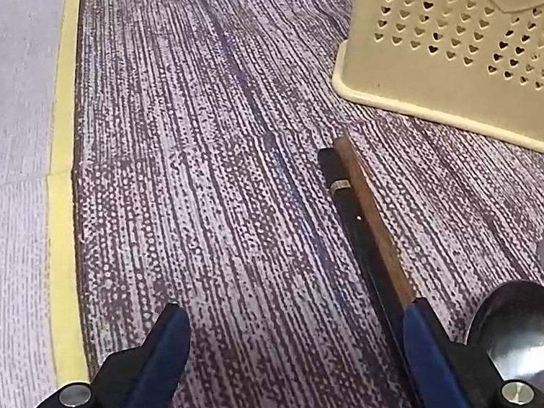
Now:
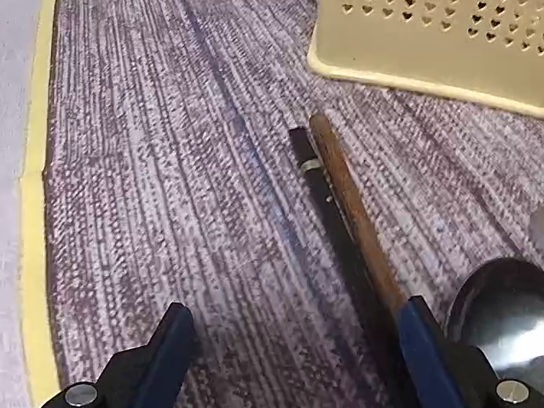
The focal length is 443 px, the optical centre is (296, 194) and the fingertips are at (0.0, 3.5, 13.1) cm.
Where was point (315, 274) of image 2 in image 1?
[344, 287]
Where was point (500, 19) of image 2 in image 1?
[519, 59]
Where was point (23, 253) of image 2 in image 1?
[51, 251]
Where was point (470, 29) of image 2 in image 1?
[490, 67]
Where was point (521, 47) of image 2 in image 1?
[534, 87]
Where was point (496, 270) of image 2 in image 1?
[506, 293]
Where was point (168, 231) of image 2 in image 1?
[202, 239]
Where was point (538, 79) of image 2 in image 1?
out of view
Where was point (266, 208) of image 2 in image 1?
[297, 222]
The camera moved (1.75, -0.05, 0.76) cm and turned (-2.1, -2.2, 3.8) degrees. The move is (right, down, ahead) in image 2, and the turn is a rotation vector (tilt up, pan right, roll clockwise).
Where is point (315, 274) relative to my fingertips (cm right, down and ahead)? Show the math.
Same point in image 1: (344, 287)
Lens distortion: small
With the camera's turn undone = (344, 287) rotated by (2.1, 2.2, -3.8) degrees = (366, 267)
Disparity in x = 366 - 315 = 51 px
Pixels from centre = 366 - 296 = 70 px
Depth = (focal length * move right - pixels from centre * move ahead) / disparity = (443 * 1.75 - 70 * 0.76) / 51 = (775.25 - 53.2) / 51 = 722.05 / 51 = 14.2 cm
Right of the camera = (x - centre x) * depth / focal length = (315 - 296) * 14.2 / 443 = 0.6 cm
Down from the camera = (y - centre y) * depth / focal length = (274 - 194) * 14.2 / 443 = 2.6 cm
From the fingertips = (right, down, depth) - fingertips = (0.6, 2.6, 14.2) - (0.0, 3.5, 13.1) = (0.6, -0.9, 1.1) cm
Would the fingertips close on that exact spot? maybe
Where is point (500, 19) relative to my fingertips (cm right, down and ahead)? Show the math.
Same point in image 1: (519, 59)
Lens distortion: too large to triangulate
Estimated depth ~ 16.6 cm
Right of the camera ~ 8.8 cm
Down from the camera ~ -7.6 cm
From the fingertips = (right, down, depth) - fingertips = (8.8, -7.6, 16.6) - (0.0, 3.5, 13.1) = (8.8, -11.1, 3.5) cm
Would the fingertips close on that exact spot? no
